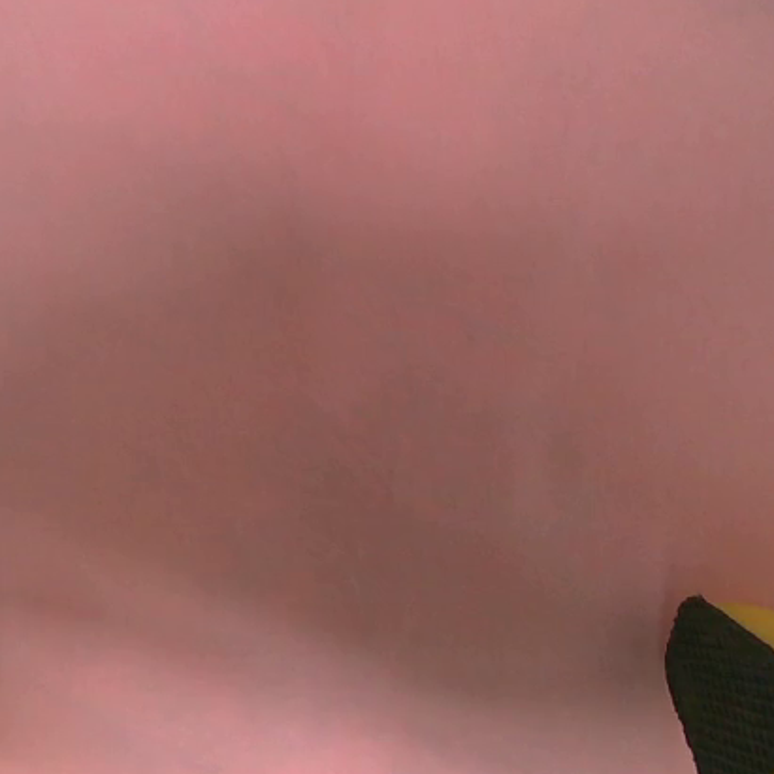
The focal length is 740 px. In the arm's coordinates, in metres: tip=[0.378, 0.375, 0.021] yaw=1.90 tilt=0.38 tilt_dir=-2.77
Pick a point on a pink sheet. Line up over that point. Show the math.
Pink sheet: pixel (302, 313)
Going straight down, the gripper lands at: (331, 630)
Error right in the picture ≈ -0.003 m
Error up in the picture ≈ 0.042 m
Picture right, in the arm's axes = (cos(yaw), sin(yaw)) = (cos(1.90), sin(1.90)) = (-0.323, 0.946)
Picture up, in the arm's axes = (-sin(yaw), cos(yaw)) = (-0.946, -0.323)
Move = error right · picture right + error up · picture up = -0.003 · (-0.323, 0.946) + 0.042 · (-0.946, -0.323) = (-0.039, -0.016) m
Target = tip + move = (0.378, 0.375) + (-0.039, -0.016) = (0.339, 0.359) m
Length of the move = √((-0.039)² + (-0.016)²) = 0.042 m
Lined up before moving (within 0.02 m)? 0.042 ≥ 0.02, so no
